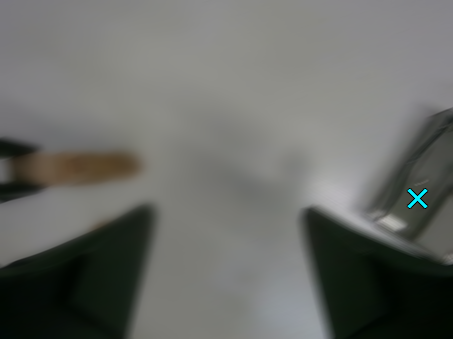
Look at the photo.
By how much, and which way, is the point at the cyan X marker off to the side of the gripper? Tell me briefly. From here, 24.0 cm to the right.
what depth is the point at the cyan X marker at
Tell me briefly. Maybe 34.9 cm.
